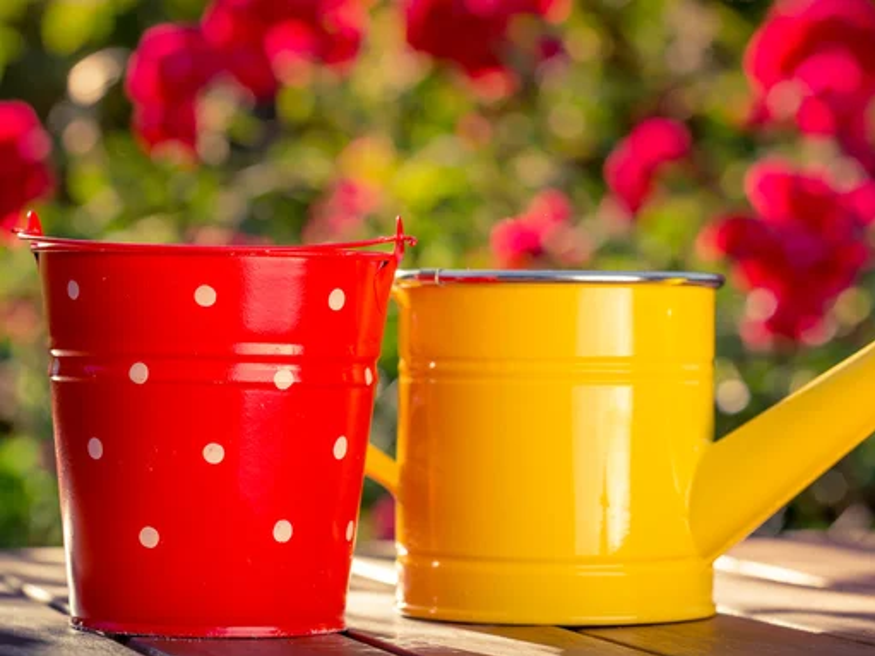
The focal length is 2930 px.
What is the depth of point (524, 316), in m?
1.106
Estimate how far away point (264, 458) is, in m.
1.050
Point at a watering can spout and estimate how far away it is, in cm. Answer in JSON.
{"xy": [833, 413], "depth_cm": 113.8}
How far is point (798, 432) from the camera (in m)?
1.142
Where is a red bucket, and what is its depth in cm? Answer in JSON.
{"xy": [211, 429], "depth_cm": 104.6}
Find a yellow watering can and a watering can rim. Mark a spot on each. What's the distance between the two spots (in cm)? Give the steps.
Yellow watering can: at (608, 441), depth ~ 110.8 cm
Watering can rim: at (553, 276), depth ~ 110.1 cm
Gap across the image ~ 6.6 cm
Depth gap = 110.8 - 110.1 = 0.7 cm
Distance = sqrt(gap across the image**2 + depth gap**2) = sqrt(6.6**2 + 0.7**2) = 6.6 cm
